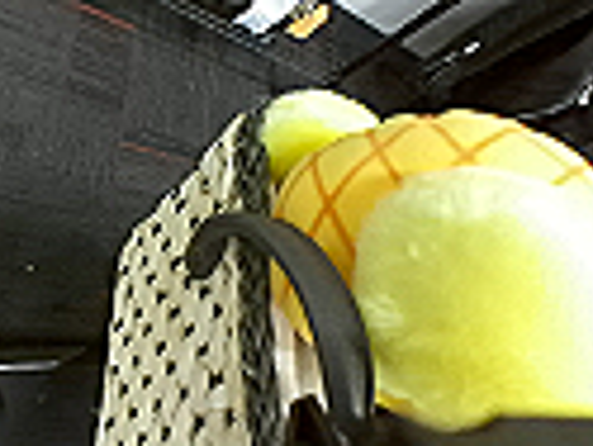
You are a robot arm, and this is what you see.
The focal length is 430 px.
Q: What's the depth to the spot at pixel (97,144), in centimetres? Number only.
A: 83.6
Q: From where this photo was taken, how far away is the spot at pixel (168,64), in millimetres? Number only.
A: 1005
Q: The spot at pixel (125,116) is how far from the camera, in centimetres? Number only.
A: 89.5
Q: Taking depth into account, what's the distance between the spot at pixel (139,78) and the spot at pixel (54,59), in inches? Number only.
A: 7.1
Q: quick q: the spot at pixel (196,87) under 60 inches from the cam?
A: Yes
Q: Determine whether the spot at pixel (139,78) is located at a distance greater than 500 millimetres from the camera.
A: Yes
